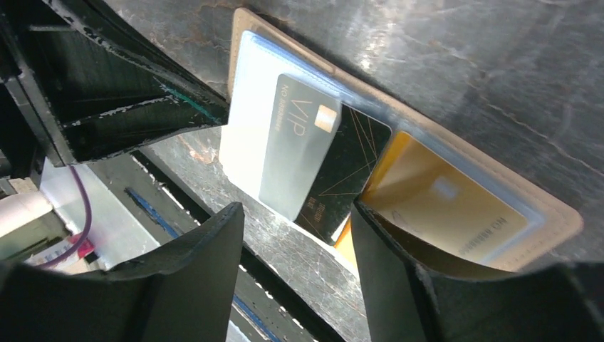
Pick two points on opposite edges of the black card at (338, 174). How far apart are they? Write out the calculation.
Actual size ≈ 2.2 cm
Opposite edges: (321, 166), (363, 187)
Size in the image = √((363 - 321)² + (187 - 166)²) = 47 px
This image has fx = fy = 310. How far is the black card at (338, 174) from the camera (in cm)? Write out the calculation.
Depth = focal length · actual size / size in the image = 310 · 2.2 / 47 = 14.5 cm
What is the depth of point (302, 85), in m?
0.136
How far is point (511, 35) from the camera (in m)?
0.090
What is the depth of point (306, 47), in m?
0.133
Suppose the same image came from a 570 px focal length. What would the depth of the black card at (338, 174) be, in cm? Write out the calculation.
Depth = focal length · actual size / size in the image = 570 · 2.2 / 47 = 26.7 cm
